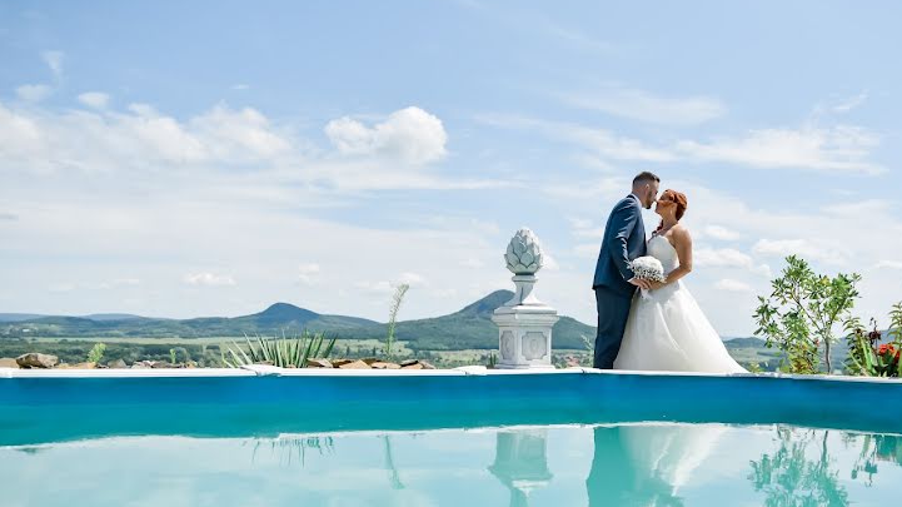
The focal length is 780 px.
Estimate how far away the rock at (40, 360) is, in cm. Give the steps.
Edge pixels: (15, 360), (59, 360)
True size ≈ 38.9 cm
Apparent size = 59 - 15 = 44 px
Depth = focal length × true size / apparent size = 780 × 38.9 / 44 = 689.6 cm
